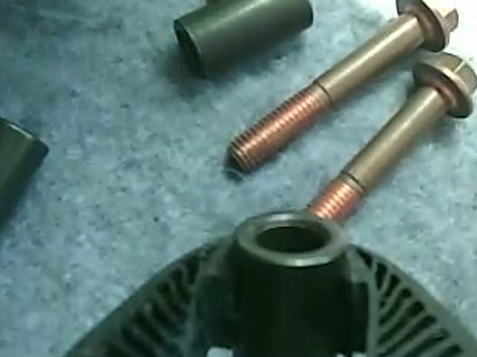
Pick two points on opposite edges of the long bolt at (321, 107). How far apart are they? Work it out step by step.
Real size: about 6.9 cm
Opposite edges: (249, 171), (440, 5)
Apparent size = sqrt((440 - 249)^2 + (171 - 5)^2) = 253 px
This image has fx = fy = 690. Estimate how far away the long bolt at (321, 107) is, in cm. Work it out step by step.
Distance = focal length * real size / apparent size = 690 * 6.9 / 253 = 18.8 cm
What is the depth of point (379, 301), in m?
0.107
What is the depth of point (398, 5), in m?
0.199
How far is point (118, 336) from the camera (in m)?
0.095
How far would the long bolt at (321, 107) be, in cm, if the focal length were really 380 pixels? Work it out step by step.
Distance = focal length * real size / apparent size = 380 * 6.9 / 253 = 10.4 cm
